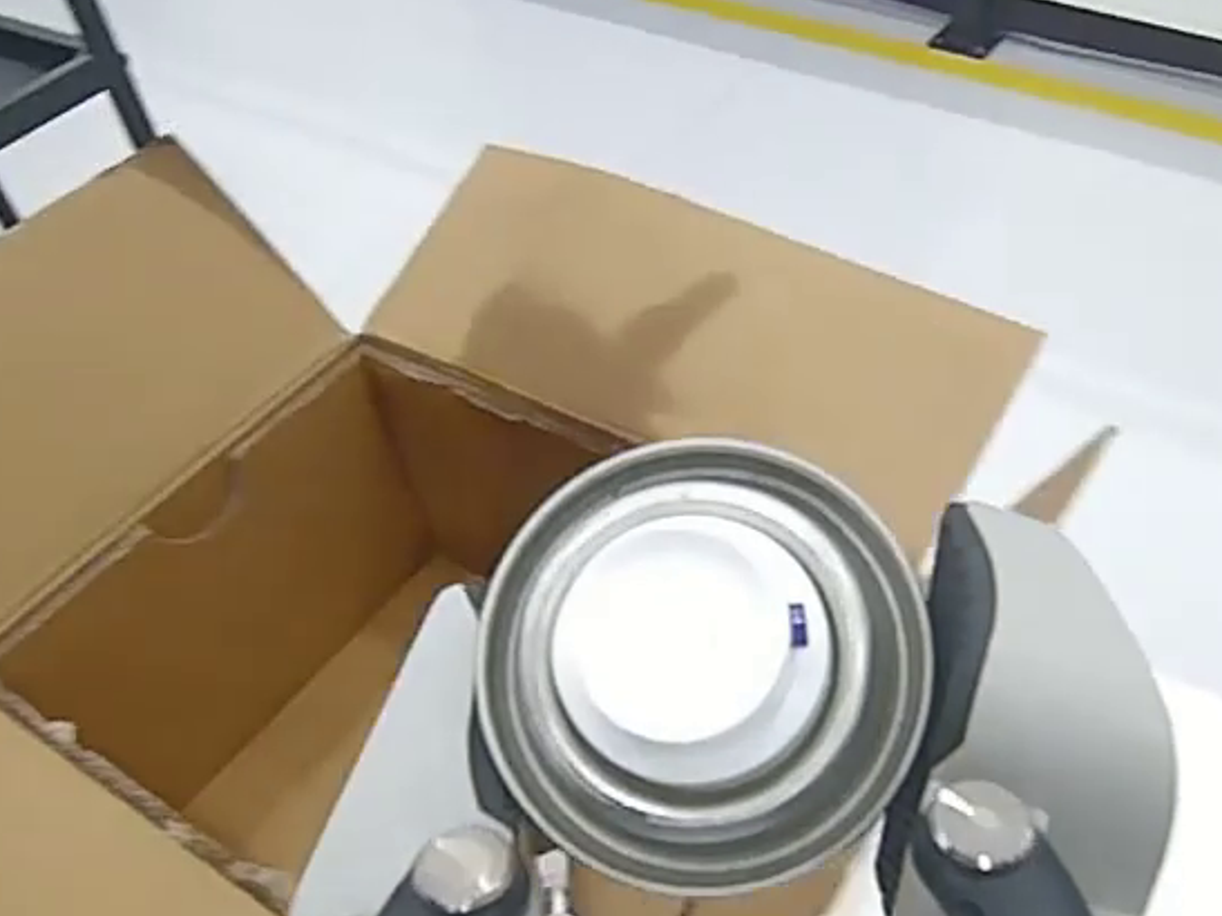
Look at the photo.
Would the plain brown cardboard box at x=168, y=510 be cut away before the middle if you cropped the photo bit by bit from its right side?
No.

In a 1x2 grid whose cells are indexed by increasing x, which cell contains the plain brown cardboard box at x=168, y=510, column 1 or column 0?
Column 0.

